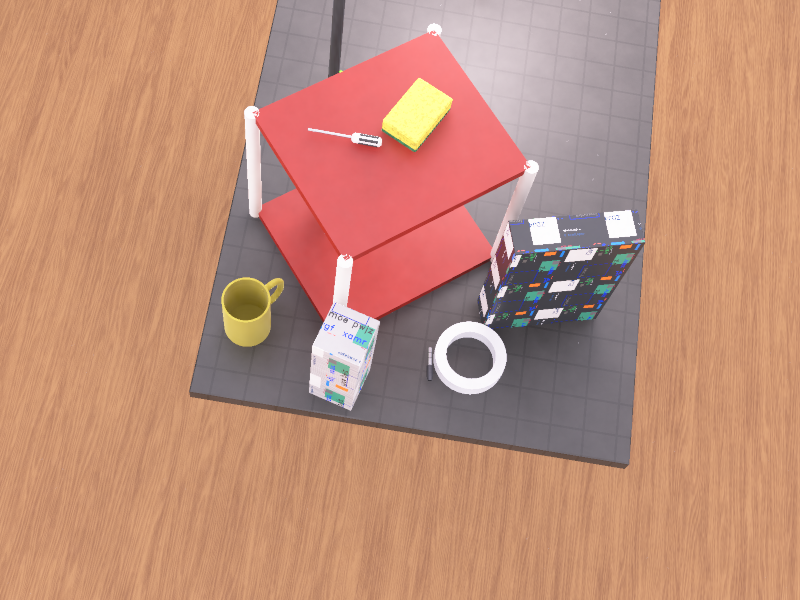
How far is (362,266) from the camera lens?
73.32 inches

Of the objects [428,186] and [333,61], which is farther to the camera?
[333,61]

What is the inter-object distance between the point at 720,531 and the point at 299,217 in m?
1.349

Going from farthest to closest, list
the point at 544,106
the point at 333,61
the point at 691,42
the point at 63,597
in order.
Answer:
1. the point at 691,42
2. the point at 63,597
3. the point at 544,106
4. the point at 333,61

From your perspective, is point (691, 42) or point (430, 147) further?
point (691, 42)

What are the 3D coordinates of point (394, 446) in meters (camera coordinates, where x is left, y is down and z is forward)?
(0.012, 0.329, 2.684)

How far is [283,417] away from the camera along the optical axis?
268.6 centimetres

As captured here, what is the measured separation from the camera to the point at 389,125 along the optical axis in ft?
5.272

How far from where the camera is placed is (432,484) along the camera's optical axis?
265.8cm

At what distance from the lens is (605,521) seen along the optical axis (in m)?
2.662

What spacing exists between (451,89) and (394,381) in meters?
0.448

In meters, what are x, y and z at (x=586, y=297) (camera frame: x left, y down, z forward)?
(-0.279, -0.004, 1.786)

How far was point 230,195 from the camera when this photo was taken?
2889 mm

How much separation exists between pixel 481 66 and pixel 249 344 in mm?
642

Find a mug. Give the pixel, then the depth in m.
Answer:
(249, 306), 1.830 m

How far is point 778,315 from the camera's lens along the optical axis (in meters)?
2.901

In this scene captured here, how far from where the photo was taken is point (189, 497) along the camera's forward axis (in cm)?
259.6

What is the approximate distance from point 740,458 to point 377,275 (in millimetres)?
1275
